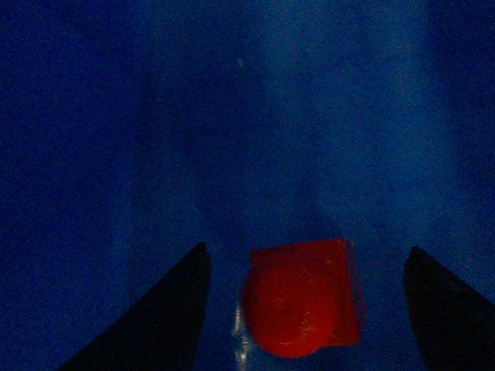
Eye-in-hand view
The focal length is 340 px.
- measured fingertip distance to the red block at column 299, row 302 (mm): 16
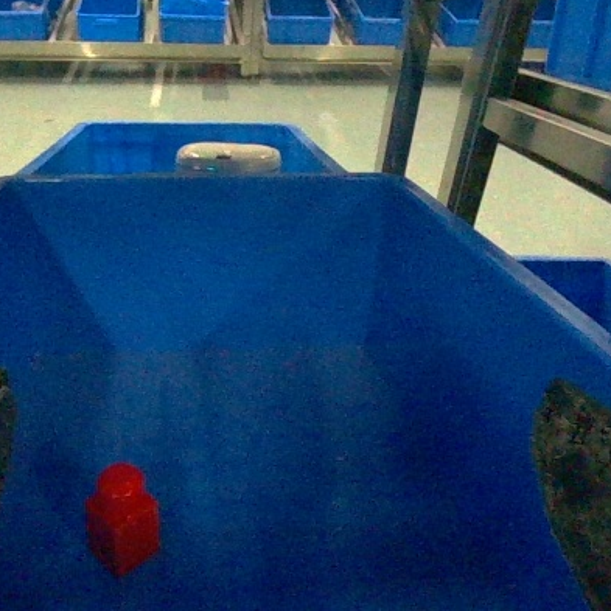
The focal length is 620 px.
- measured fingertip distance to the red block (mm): 278
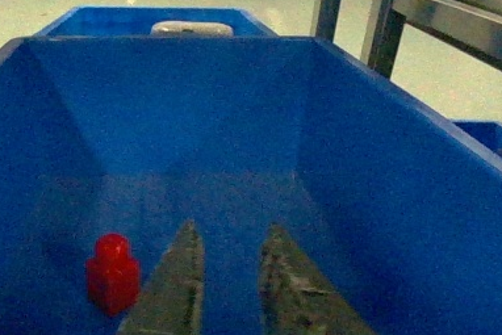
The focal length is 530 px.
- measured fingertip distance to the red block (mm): 315
